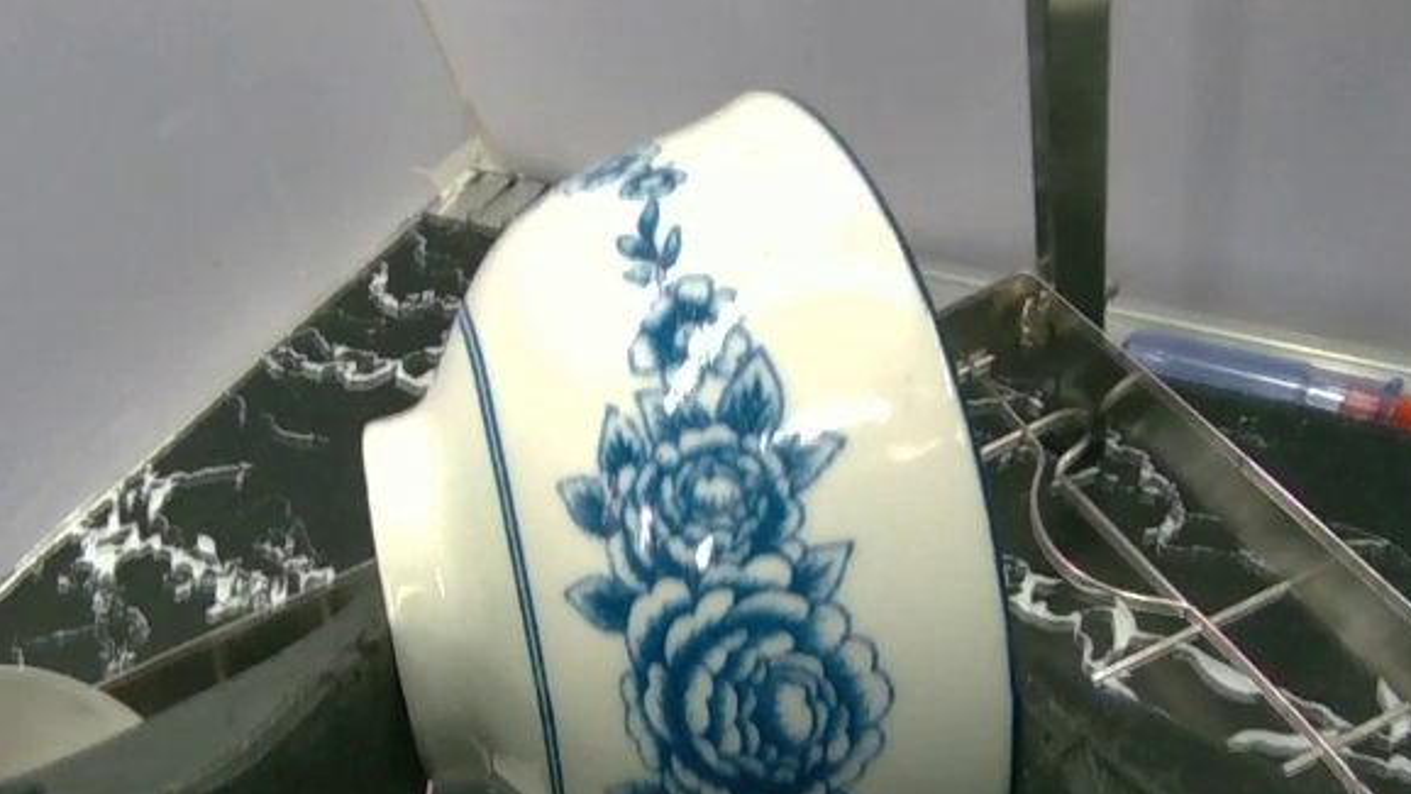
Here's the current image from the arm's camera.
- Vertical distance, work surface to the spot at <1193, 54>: 83 mm
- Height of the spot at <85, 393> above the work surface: 32 mm
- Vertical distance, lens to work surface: 295 mm
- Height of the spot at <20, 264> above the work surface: 96 mm
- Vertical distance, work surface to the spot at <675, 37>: 73 mm
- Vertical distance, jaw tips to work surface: 178 mm
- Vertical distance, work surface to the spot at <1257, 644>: 0 mm
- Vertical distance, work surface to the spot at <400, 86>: 52 mm
